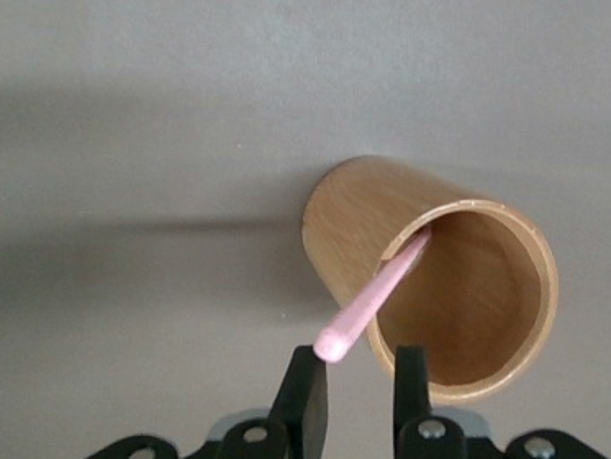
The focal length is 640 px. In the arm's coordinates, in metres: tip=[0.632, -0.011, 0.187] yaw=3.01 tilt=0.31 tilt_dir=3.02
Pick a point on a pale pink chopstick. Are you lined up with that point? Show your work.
Pale pink chopstick: pixel (338, 336)
Where the gripper would land: (274, 225)
Offset right in the picture ~ -0.006 m, ignoring height (the point only appears right of the landing spot because of the viewpoint)
Offset up in the picture ~ 0.014 m, ignoring height (the point only appears below the landing spot because of the viewpoint)
Picture right, in the arm's axes = (cos(yaw), sin(yaw)) = (cos(3.01), sin(3.01)) = (-0.991, 0.131)
Picture up, in the arm's axes = (-sin(yaw), cos(yaw)) = (-0.131, -0.991)
Move = offset right * picture right + offset up * picture up = -0.006 * (-0.991, 0.131) + 0.014 * (-0.131, -0.991) = (0.004, -0.015) m
Target = tip + move = (0.632, -0.011) + (0.004, -0.015) = (0.636, -0.026) m
Distance to move = sqrt(0.004**2 + (-0.015)**2) = 0.016 m
Lined up (within 0.02 m)? 0.016 < 0.02, so yes
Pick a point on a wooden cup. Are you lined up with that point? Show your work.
Wooden cup: pixel (475, 302)
Where the gripper would land: (274, 225)
Offset right in the picture ~ 0.081 m
Offset up in the picture ~ -0.026 m
Picture right, in the arm's axes = (cos(yaw), sin(yaw)) = (cos(3.01), sin(3.01)) = (-0.991, 0.131)
Picture up, in the arm's axes = (-sin(yaw), cos(yaw)) = (-0.131, -0.991)
Move = offset right * picture right + offset up * picture up = 0.081 * (-0.991, 0.131) + (-0.026) * (-0.131, -0.991) = (-0.077, 0.036) m
Target = tip + move = (0.632, -0.011) + (-0.077, 0.036) = (0.555, 0.025) m
Distance to move = sqrt((-0.077)**2 + 0.036**2) = 0.085 m
Lined up (within 0.02 m)? 0.085 >= 0.02, so no
